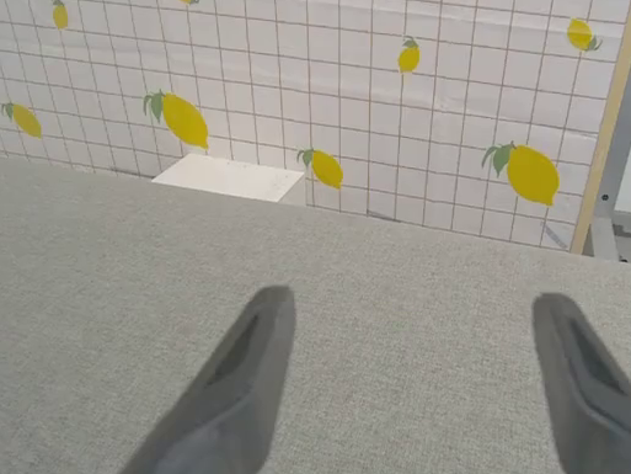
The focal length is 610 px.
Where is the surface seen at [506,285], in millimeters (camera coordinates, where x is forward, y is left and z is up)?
(385, -126, -32)

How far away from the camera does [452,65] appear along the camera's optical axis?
851 mm

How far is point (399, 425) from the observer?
283 mm

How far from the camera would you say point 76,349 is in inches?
13.21

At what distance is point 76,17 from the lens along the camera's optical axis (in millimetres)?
1039

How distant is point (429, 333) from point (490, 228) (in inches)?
24.96

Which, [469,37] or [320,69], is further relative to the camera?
[320,69]

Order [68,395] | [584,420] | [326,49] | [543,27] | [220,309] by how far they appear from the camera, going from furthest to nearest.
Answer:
[326,49] > [543,27] > [220,309] > [68,395] > [584,420]

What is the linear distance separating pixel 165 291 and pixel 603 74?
670 millimetres

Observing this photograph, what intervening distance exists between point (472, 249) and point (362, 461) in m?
0.207

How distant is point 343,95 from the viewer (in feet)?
3.065

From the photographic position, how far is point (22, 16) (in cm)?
107.6

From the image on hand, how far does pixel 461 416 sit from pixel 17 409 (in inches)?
8.30

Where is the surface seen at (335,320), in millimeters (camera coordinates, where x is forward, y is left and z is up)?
(353, -13, -49)

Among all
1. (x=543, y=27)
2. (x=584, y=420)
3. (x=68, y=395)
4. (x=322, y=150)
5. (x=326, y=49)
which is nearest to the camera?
(x=584, y=420)

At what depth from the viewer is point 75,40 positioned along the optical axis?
3.483ft

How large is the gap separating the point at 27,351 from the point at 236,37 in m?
0.716

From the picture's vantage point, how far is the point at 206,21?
0.958 meters

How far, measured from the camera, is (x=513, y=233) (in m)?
0.930

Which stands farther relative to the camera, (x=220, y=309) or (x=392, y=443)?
(x=220, y=309)

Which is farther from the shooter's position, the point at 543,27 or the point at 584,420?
the point at 543,27

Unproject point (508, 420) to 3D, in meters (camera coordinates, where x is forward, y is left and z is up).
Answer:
(0.283, -0.094, -0.089)

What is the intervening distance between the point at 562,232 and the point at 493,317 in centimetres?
62.4
